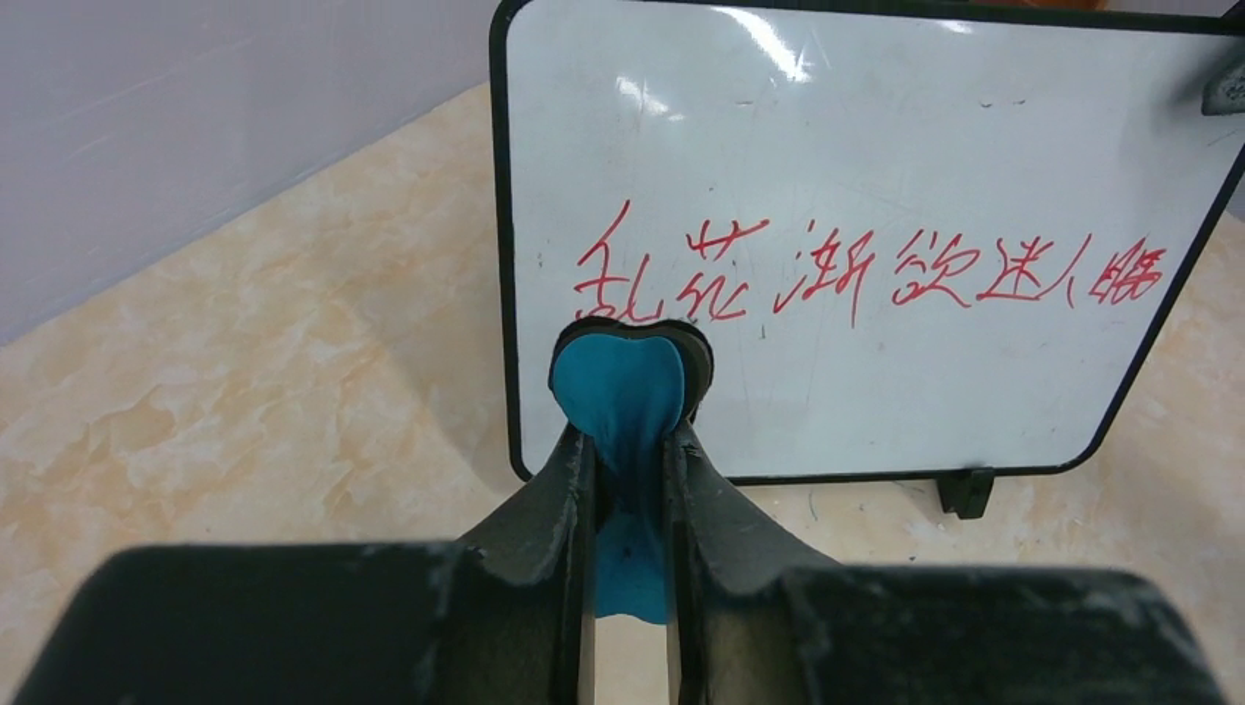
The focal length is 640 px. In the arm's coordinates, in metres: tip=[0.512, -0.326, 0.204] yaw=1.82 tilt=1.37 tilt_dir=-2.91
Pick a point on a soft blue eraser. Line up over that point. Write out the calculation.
Soft blue eraser: at (620, 385)
Going straight down, the gripper lands at: (633, 434)
Offset right in the picture ~ -0.005 m
Offset up in the picture ~ 0.000 m
Picture right, in the arm's axes = (cos(yaw), sin(yaw)) = (cos(1.82), sin(1.82)) = (-0.247, 0.969)
Picture up, in the arm's axes = (-sin(yaw), cos(yaw)) = (-0.969, -0.247)
Move = offset right * picture right + offset up * picture up = -0.005 * (-0.247, 0.969) + 0.000 * (-0.969, -0.247) = (0.001, -0.005) m
Target = tip + move = (0.512, -0.326) + (0.001, -0.005) = (0.513, -0.331) m
Length of the move = sqrt(0.001**2 + (-0.005)**2) = 0.005 m
Lined up to begin with (within 0.02 m)? 0.005 < 0.02, so yes
